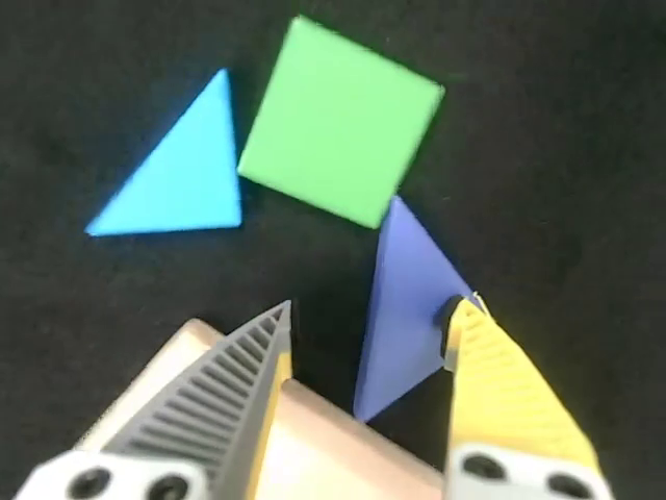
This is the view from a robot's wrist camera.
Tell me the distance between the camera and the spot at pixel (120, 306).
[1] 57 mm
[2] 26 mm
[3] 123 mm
3
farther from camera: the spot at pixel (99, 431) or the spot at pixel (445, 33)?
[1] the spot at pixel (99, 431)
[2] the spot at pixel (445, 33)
1
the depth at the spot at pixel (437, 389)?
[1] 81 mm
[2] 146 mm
2
